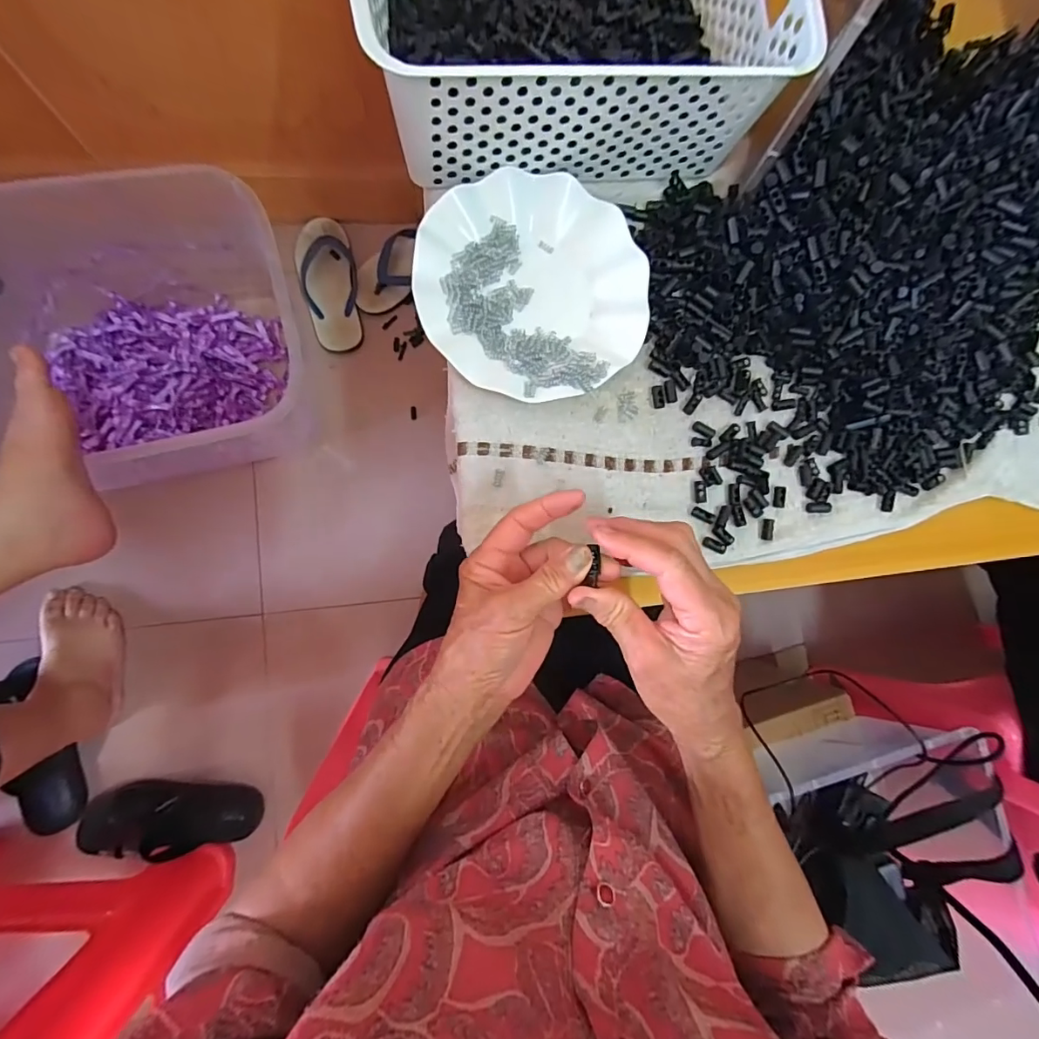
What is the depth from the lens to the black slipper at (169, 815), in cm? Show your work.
Opposite edges: (78, 821), (261, 820)
Physical size across the line of sight ≈ 27.8 cm
Size in pixels = √((261 − 78)² + (821 − 820)²) = 183 px
Focal length ≈ 490 px
Depth = focal length × physical size / size in pixels = 490 × 27.8 / 183 = 74.4 cm
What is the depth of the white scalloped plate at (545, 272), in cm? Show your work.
Opposite edges: (412, 284), (649, 284)
Physical size across the line of sight ≈ 19.2 cm
Size in pixels = 649 − 412 = 237 px
Depth = focal length × physical size / size in pixels = 490 × 19.2 / 237 = 39.7 cm
